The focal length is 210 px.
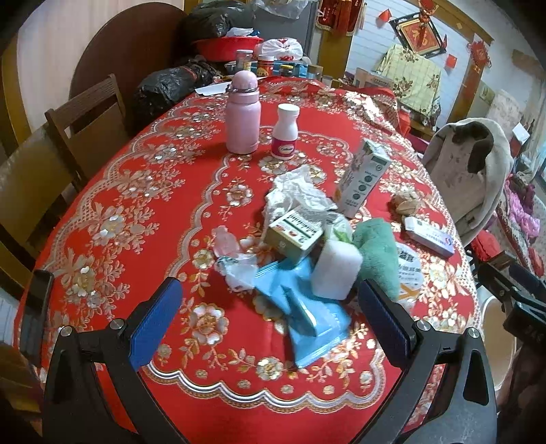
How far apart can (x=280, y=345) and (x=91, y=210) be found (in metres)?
0.386

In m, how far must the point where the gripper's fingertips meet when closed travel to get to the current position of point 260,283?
0.090

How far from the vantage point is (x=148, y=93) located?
0.628 metres

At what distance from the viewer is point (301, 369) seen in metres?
0.181

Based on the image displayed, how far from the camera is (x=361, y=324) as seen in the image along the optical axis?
216 mm

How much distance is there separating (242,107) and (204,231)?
0.227 m

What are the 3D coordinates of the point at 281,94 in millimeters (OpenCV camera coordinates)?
(46, -507, 718)

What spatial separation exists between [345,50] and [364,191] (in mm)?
2691

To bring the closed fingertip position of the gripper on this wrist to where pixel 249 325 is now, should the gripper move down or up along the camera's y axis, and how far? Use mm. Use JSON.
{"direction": "down", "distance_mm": 76}

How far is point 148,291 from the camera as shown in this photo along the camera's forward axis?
218mm

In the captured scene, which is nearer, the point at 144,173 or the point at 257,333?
the point at 257,333

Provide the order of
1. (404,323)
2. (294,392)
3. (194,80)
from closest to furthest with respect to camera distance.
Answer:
1. (404,323)
2. (294,392)
3. (194,80)

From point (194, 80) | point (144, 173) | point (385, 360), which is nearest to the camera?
point (385, 360)

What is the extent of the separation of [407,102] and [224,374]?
316.6cm

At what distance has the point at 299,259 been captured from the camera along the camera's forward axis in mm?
231

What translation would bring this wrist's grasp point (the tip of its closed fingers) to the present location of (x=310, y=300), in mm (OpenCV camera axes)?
(43, 45, 77)

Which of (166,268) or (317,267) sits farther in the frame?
(166,268)

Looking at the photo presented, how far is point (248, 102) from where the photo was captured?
0.329 m

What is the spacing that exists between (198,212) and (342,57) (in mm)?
2762

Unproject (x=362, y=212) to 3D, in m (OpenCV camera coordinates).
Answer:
(0.159, -0.019, 0.337)

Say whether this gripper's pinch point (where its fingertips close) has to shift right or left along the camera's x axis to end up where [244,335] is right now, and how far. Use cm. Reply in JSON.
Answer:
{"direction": "left", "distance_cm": 2.7}

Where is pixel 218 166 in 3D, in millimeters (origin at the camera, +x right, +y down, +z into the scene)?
(-97, -108, 379)

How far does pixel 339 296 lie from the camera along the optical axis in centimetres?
20.8

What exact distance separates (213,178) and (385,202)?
32.4 cm

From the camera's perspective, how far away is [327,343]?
19.0cm

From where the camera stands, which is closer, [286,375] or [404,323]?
[404,323]

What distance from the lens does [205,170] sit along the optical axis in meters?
0.369
